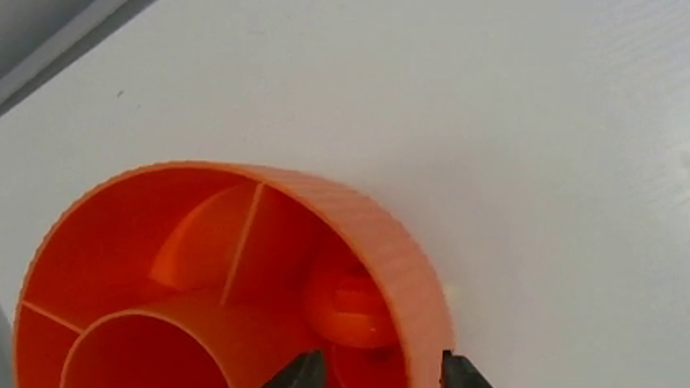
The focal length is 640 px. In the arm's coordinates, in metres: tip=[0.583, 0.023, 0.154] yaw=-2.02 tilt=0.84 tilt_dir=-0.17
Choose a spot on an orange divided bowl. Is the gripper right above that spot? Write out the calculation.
Orange divided bowl: at (412, 290)
Where the gripper would land: (483, 309)
Error right in the picture ≈ -0.011 m
Error up in the picture ≈ 0.012 m
Picture right, in the arm's axes = (cos(yaw), sin(yaw)) = (cos(-2.02), sin(-2.02)) = (-0.434, -0.901)
Picture up, in the arm's axes = (-sin(yaw), cos(yaw)) = (0.901, -0.434)
Move = error right × picture right + error up × picture up = -0.011 × (-0.434, -0.901) + 0.012 × (0.901, -0.434) = (0.016, 0.005) m
New position = tip + move = (0.583, 0.023) + (0.016, 0.005) = (0.599, 0.028) m
Length of the move = √(0.016² + 0.005²) = 0.017 m
Lined up (within 0.02 m)? 0.017 < 0.02, so yes
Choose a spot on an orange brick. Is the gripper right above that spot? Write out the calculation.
Orange brick: at (351, 310)
Where the gripper would land: (483, 309)
Error right in the picture ≈ -0.034 m
Error up in the picture ≈ 0.006 m
Picture right, in the arm's axes = (cos(yaw), sin(yaw)) = (cos(-2.02), sin(-2.02)) = (-0.434, -0.901)
Picture up, in the arm's axes = (-sin(yaw), cos(yaw)) = (0.901, -0.434)
Move = error right × picture right + error up × picture up = -0.034 × (-0.434, -0.901) + 0.006 × (0.901, -0.434) = (0.020, 0.028) m
New position = tip + move = (0.583, 0.023) + (0.020, 0.028) = (0.603, 0.051) m
Length of the move = √(0.020² + 0.028²) = 0.034 m
Lined up (within 0.02 m)? 0.034 ≥ 0.02, so no
